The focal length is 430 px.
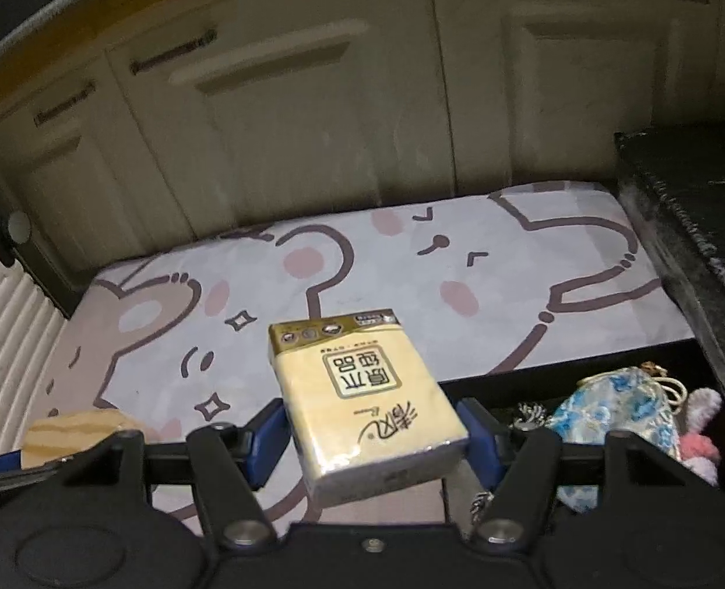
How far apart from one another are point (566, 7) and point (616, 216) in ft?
0.792

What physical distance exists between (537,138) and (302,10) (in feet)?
0.974

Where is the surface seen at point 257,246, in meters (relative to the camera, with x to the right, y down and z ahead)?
(-0.127, -0.058, 0.512)

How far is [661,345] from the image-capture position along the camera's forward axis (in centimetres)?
24.8

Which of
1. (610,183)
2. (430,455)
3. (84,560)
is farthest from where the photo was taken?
(610,183)

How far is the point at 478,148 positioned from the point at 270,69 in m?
0.250

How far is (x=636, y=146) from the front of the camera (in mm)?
389

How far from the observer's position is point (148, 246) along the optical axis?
57.8cm

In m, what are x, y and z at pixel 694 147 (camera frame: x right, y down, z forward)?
(0.368, -0.167, 0.358)

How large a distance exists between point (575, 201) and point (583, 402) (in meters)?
0.305

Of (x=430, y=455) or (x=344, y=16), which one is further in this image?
(x=344, y=16)

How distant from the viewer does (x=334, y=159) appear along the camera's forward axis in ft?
1.596

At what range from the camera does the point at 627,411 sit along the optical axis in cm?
21.7

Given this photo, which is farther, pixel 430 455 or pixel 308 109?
pixel 308 109

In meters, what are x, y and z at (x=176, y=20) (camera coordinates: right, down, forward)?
(-0.193, -0.281, 0.350)

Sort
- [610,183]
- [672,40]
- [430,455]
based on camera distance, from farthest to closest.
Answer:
[610,183] → [672,40] → [430,455]

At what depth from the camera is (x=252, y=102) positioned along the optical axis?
433 mm

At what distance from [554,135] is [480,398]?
342 millimetres

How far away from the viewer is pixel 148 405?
389 millimetres

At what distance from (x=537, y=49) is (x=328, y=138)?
0.251 meters

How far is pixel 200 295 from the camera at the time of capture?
48.2 centimetres

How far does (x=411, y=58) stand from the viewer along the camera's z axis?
0.395 m
